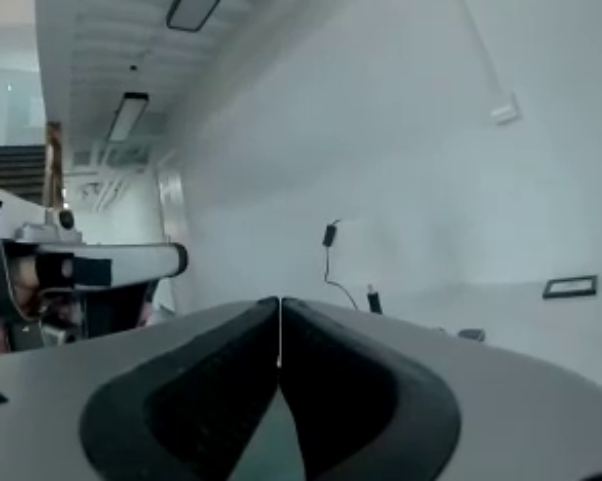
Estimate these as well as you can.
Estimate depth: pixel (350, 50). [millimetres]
1154 millimetres
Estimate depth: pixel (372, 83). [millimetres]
1128 millimetres
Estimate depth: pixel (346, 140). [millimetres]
1307 millimetres
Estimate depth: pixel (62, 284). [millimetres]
177 millimetres
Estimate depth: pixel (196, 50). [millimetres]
1891 millimetres
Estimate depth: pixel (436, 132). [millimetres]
999 millimetres
